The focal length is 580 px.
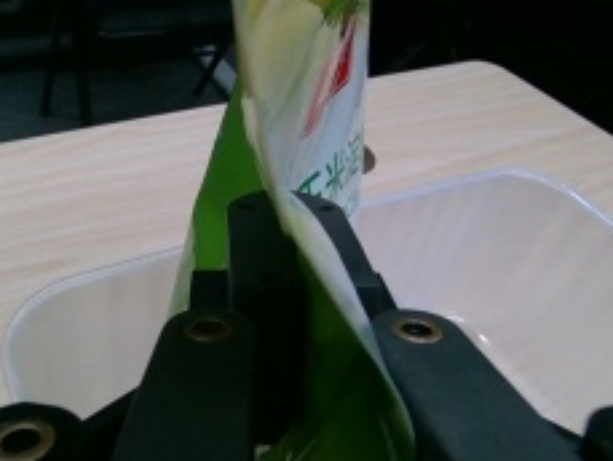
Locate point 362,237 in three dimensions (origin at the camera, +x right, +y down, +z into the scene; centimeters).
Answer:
(2.2, 0.3, 24.4)

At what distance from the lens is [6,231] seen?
30.0cm

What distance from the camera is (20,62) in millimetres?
1623

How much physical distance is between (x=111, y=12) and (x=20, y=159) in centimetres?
75.5

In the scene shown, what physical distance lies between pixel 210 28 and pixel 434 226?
0.94 metres

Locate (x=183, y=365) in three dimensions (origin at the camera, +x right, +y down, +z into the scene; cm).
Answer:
(-1.5, 1.6, 6.8)

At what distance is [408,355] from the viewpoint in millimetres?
73

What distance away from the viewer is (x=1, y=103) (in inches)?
57.57

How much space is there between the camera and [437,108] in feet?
1.64

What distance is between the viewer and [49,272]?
28.7 cm

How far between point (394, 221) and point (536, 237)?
0.237 ft

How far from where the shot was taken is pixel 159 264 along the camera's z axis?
184mm

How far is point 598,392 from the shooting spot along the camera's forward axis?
0.27 meters

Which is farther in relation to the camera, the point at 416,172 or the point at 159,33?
the point at 159,33

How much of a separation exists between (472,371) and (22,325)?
5.17 inches

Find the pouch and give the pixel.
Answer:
(303, 95)

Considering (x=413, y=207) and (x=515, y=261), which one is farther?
(x=515, y=261)

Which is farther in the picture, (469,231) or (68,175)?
(68,175)
